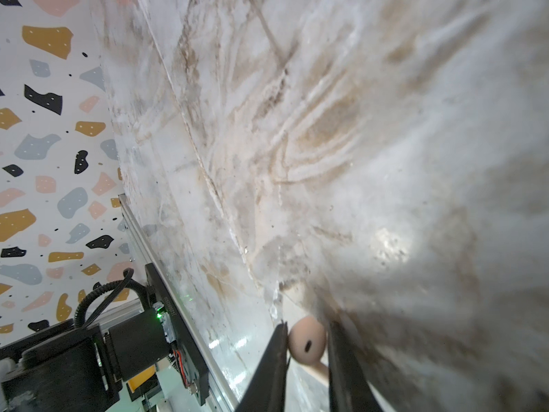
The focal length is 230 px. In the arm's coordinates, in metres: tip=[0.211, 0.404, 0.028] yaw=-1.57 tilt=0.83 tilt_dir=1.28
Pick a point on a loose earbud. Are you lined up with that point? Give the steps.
Loose earbud: at (306, 342)
Going straight down, the gripper lands at: (305, 335)
Offset right in the image ≈ 0.003 m
Offset up in the image ≈ 0.000 m
Image right, in the arm's axes = (cos(yaw), sin(yaw)) = (cos(-1.57), sin(-1.57)) = (0.001, -1.000)
Image up, in the arm's axes = (-sin(yaw), cos(yaw)) = (1.000, 0.001)
Move = offset right * image right + offset up * image up = 0.003 * (0.001, -1.000) + 0.000 * (1.000, 0.001) = (0.000, -0.003) m
New position = tip + move = (0.211, 0.404) + (0.000, -0.003) = (0.211, 0.401) m
Distance to move = sqrt(0.000^2 + (-0.003)^2) = 0.003 m
Lined up (within 0.02 m)? 0.003 < 0.02, so yes
